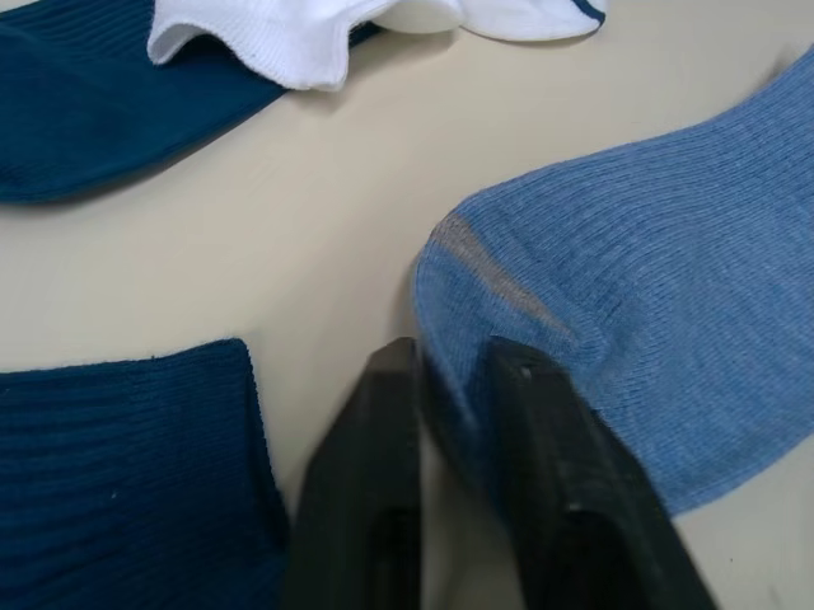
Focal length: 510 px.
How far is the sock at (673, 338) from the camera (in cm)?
11.4
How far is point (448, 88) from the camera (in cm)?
15.6
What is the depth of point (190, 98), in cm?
13.3
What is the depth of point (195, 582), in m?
0.075
